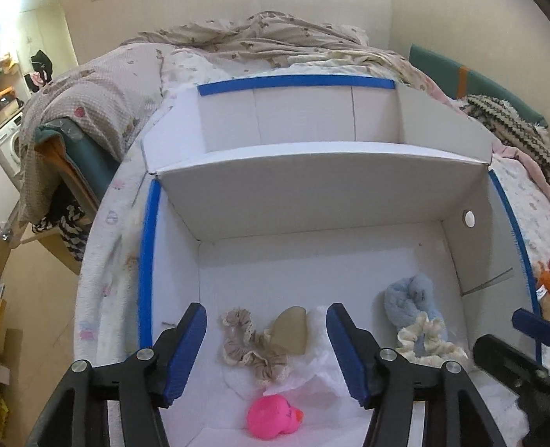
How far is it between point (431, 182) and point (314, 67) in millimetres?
845

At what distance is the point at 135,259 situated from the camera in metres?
0.284

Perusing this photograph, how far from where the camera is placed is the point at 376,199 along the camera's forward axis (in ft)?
0.759

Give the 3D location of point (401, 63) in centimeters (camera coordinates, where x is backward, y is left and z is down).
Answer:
(-74.3, -53.2, -68.4)

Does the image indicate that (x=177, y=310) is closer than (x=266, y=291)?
Yes

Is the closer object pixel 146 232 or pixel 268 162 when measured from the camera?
pixel 146 232

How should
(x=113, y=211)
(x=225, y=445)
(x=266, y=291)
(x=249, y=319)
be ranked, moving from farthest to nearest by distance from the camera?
(x=113, y=211), (x=266, y=291), (x=249, y=319), (x=225, y=445)

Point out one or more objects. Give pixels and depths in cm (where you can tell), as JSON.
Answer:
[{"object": "white cardboard box", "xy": [320, 189], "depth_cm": 21.3}, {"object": "beige scrunchie", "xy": [250, 349], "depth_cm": 20.1}, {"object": "pink squishy toy", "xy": [272, 417], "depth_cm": 15.8}, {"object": "washing machine", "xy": [7, 145]}, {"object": "striped knit", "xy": [519, 130]}]

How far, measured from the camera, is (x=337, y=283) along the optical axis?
0.822 feet

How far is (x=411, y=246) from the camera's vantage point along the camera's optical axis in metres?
0.269

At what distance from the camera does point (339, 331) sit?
0.091m

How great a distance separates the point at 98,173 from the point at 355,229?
18.65 inches

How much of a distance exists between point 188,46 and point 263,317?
4.684ft

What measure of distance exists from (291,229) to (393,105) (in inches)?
12.17

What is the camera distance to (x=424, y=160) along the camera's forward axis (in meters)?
0.181

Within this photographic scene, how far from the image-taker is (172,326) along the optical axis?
0.160 metres

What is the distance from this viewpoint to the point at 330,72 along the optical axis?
29.82 inches

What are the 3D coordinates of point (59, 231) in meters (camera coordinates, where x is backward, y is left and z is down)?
(-0.458, 0.582, 0.006)
